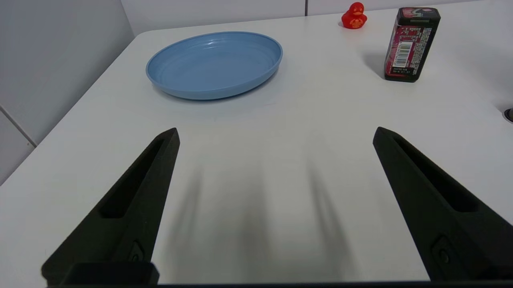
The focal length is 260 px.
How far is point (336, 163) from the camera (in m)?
0.24
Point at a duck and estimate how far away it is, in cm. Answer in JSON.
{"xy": [354, 16], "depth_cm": 47.8}
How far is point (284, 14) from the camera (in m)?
0.57
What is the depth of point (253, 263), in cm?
17.9
